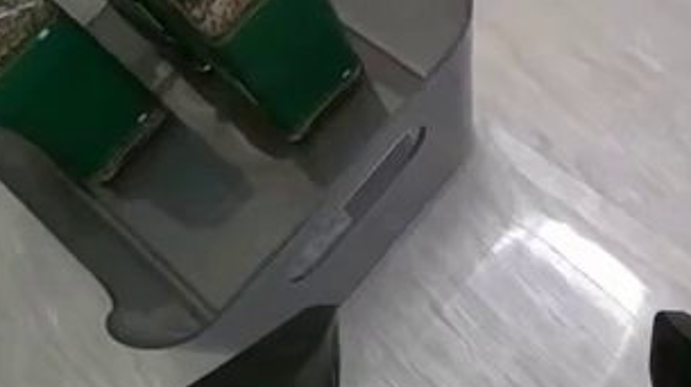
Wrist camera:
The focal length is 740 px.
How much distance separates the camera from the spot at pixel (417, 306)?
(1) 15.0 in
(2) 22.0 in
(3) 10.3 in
3
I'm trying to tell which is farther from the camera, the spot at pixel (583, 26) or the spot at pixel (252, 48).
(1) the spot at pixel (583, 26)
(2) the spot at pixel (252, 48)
1
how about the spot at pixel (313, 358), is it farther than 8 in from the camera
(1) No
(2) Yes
1
